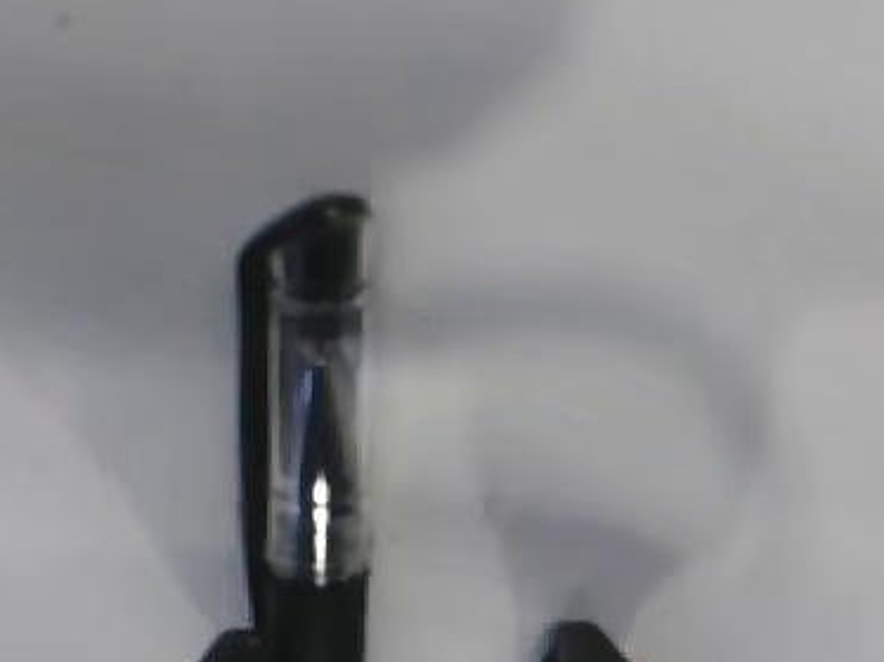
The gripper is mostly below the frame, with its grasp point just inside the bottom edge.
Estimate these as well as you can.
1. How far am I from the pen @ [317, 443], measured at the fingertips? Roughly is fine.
The gap is 3 centimeters.
